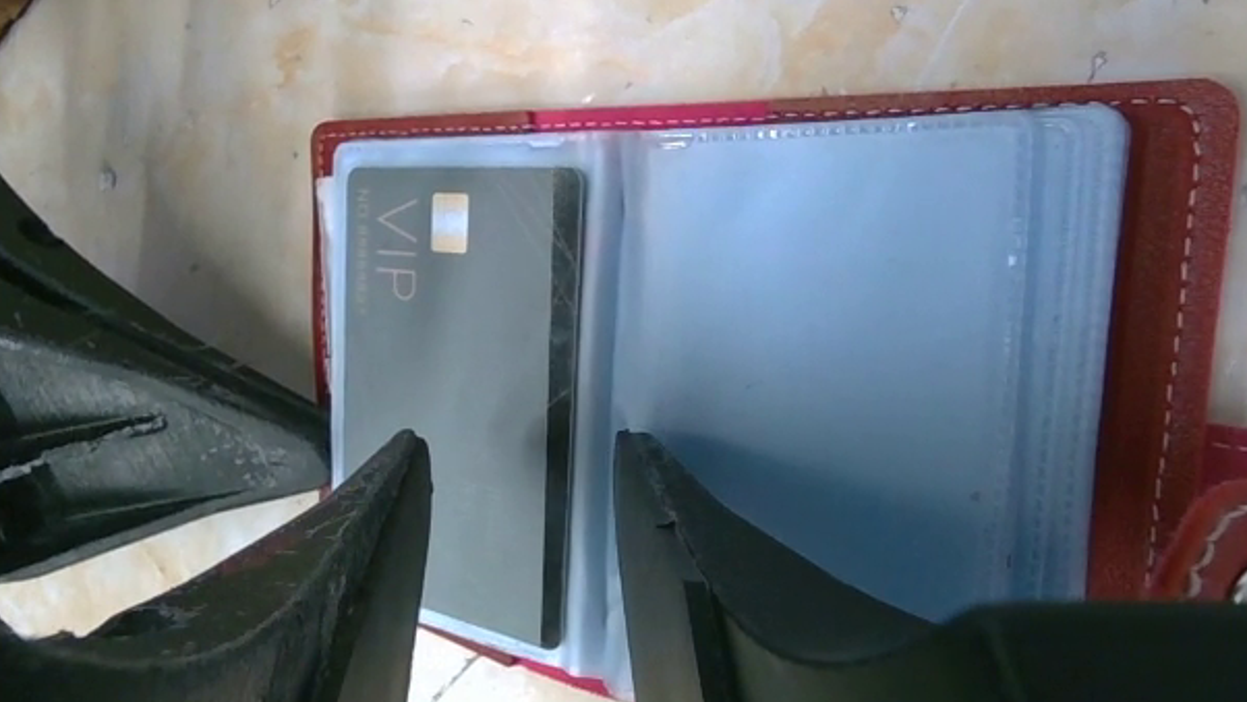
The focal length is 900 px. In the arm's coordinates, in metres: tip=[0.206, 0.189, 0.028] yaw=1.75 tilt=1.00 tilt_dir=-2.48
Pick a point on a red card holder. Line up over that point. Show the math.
Red card holder: at (1216, 495)
Spot straight below the gripper: (555, 442)
Gap right in the picture ≈ 0.092 m
Gap up in the picture ≈ 0.005 m (as if seen from straight overhead; perspective puts the point's pixel below the landing spot)
Picture right, in the arm's axes = (cos(yaw), sin(yaw)) = (cos(1.75), sin(1.75)) = (-0.178, 0.984)
Picture up, in the arm's axes = (-sin(yaw), cos(yaw)) = (-0.984, -0.178)
Move = gap right * picture right + gap up * picture up = 0.092 * (-0.178, 0.984) + 0.005 * (-0.984, -0.178) = (-0.021, 0.090) m
Goal = tip + move = (0.206, 0.189) + (-0.021, 0.090) = (0.185, 0.279) m
Length of the move = sqrt((-0.021)^2 + 0.090^2) = 0.092 m
Already lined up (within 0.02 m)? 0.092 >= 0.02, so no
